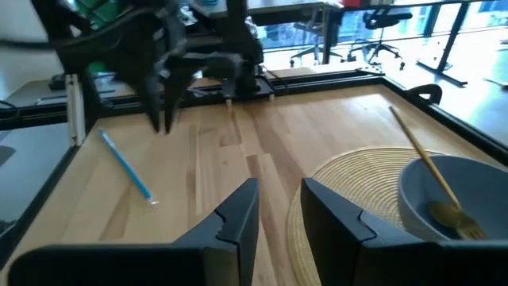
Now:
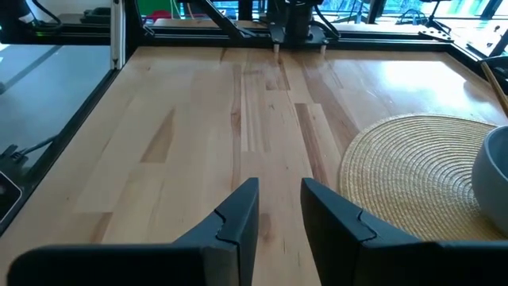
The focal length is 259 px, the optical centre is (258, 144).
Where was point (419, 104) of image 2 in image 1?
[359, 139]
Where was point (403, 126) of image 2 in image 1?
[345, 164]
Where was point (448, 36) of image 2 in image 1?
[381, 69]
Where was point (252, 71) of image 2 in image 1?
[207, 128]
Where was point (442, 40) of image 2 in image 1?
[375, 74]
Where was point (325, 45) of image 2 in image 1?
[272, 94]
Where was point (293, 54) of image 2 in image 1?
[245, 106]
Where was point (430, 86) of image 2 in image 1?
[368, 119]
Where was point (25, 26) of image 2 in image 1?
out of view
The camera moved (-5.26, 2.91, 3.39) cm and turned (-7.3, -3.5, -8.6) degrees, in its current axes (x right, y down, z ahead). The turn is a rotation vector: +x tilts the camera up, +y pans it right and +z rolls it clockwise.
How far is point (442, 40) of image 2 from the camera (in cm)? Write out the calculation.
Match in image 1: (375, 74)
Lens distortion: small
Without the rotation = (375, 74) rotated by (7.3, 3.5, 8.6) degrees = (412, 56)
Disparity in x = 412 - 442 = -30 px
Pixels from centre = 412 - 258 = 154 px
Depth = (focal length * move right - pixels from centre * move ahead) / disparity = (259 * (-5.26) - 154 * 3.39) / (-30) = (-1362.34 - 522.06) / (-30) = -1884.4 / (-30) = 62.8 cm
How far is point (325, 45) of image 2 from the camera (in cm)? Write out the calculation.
Match in image 1: (272, 94)
Lens distortion: small
Without the rotation = (272, 94) rotated by (7.3, 3.5, 8.6) degrees = (299, 62)
Disparity in x = 299 - 325 = -26 px
Pixels from centre = 299 - 258 = 41 px
Depth = (focal length * move right - pixels from centre * move ahead) / disparity = (259 * (-5.26) - 41 * 3.39) / (-26) = (-1362.34 - 138.99) / (-26) = -1501.33 / (-26) = 57.7 cm
